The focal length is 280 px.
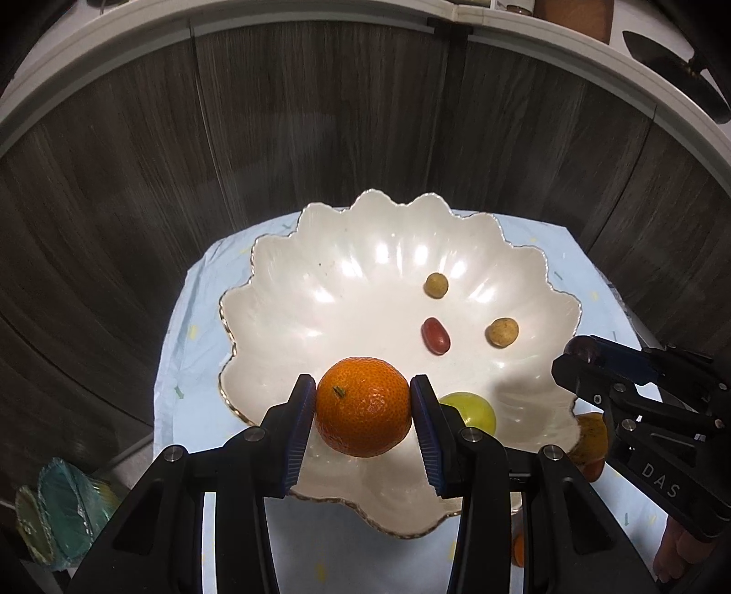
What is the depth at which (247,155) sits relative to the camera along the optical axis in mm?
304

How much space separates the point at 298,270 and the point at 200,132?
0.22 m

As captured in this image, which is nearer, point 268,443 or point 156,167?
point 268,443

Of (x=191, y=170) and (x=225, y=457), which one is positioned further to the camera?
(x=191, y=170)

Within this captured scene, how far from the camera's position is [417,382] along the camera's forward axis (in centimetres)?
10.9

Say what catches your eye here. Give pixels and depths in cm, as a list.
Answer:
- scalloped white bowl (319, 293): 25.0 cm

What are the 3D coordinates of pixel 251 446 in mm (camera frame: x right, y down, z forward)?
(-31, 38, 68)

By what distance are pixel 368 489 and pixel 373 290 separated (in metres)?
0.18

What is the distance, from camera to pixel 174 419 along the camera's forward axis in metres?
0.18

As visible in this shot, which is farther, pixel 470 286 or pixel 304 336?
pixel 470 286

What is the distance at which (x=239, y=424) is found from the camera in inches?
7.44

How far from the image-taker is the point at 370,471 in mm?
162

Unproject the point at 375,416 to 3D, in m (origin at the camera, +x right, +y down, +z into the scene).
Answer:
(0.005, 0.040, 0.102)

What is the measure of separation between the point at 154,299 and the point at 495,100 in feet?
2.13

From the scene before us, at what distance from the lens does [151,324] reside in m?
0.36

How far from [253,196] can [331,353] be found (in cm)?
26.7

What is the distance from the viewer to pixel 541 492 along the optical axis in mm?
51

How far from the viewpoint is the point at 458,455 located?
69 millimetres
